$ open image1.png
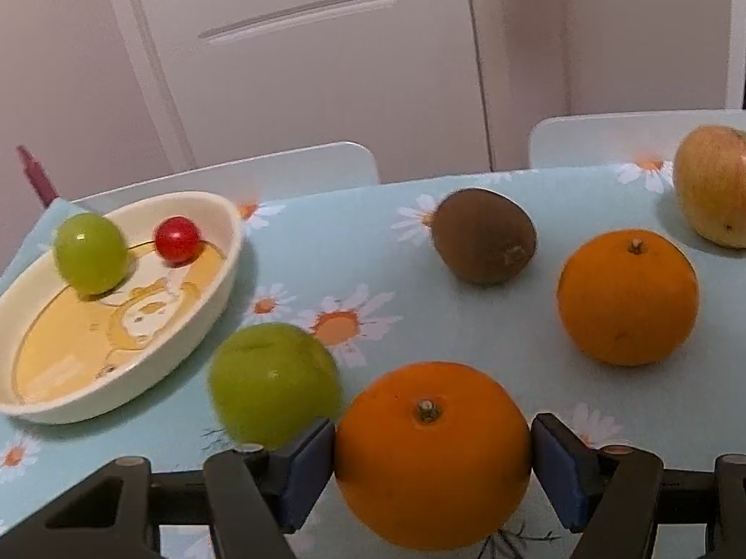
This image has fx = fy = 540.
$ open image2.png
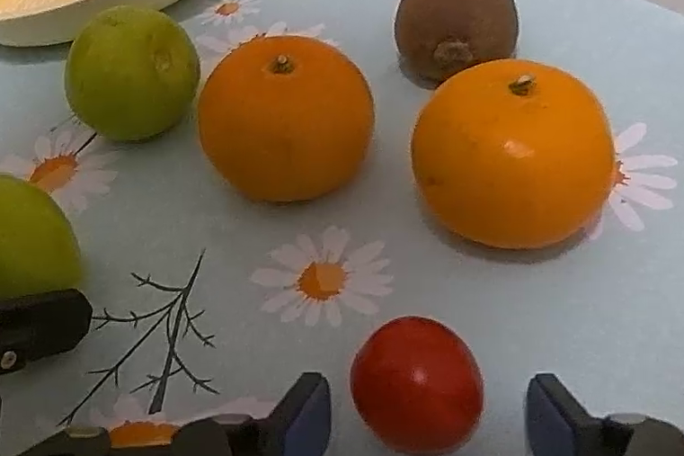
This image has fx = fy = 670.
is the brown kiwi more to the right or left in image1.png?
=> right
